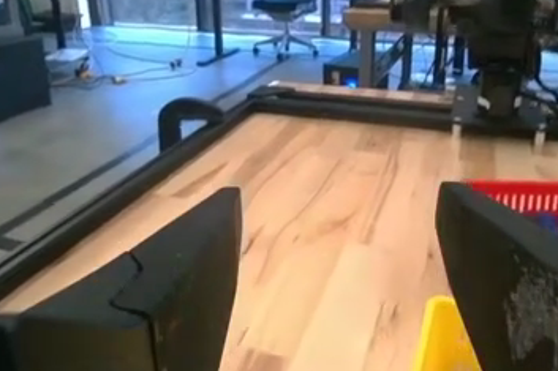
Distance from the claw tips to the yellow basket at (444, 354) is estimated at 0.213 m.
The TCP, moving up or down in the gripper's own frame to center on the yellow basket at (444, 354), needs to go 0.162 m down.
